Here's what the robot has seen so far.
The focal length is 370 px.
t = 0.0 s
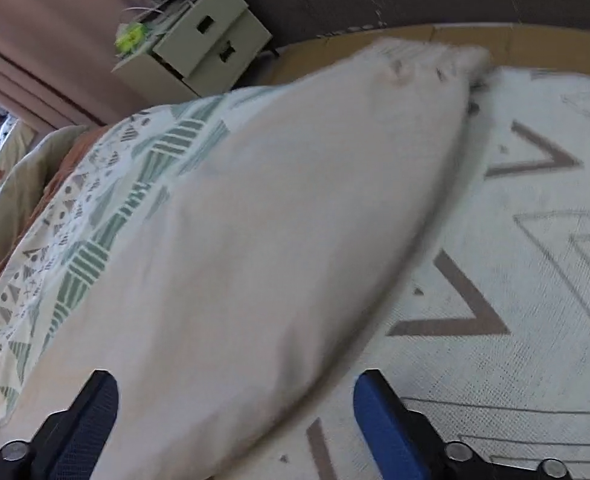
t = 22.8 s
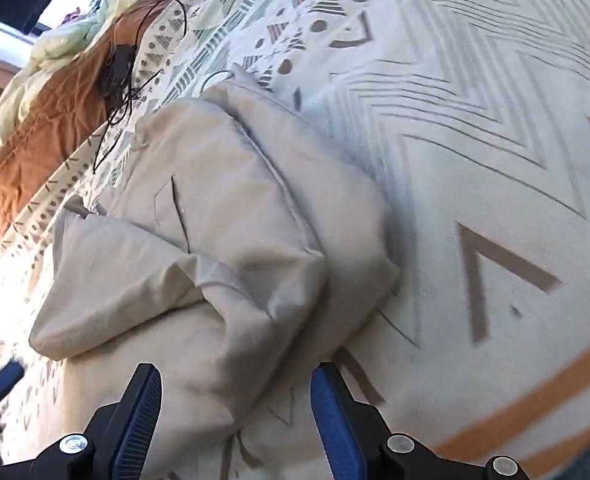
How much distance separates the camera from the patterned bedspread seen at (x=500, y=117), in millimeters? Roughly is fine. 139
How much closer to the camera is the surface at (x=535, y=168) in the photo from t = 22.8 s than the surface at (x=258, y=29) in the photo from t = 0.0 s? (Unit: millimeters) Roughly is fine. 1114
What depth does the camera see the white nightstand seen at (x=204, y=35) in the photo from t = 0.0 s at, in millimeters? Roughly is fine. 1092
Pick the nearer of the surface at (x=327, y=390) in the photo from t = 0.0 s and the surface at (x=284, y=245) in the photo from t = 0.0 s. surface at (x=327, y=390) in the photo from t = 0.0 s
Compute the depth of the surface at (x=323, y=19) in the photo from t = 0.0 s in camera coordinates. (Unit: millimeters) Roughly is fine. 1160
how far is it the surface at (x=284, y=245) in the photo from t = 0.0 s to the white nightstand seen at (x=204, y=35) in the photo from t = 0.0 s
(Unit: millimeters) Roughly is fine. 1178
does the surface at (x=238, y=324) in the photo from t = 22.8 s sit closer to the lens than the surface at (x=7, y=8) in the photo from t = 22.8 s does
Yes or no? yes
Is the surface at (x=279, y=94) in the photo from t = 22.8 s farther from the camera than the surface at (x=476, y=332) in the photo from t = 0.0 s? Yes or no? yes
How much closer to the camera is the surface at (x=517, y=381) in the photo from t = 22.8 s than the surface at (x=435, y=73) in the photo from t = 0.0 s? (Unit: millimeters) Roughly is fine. 73
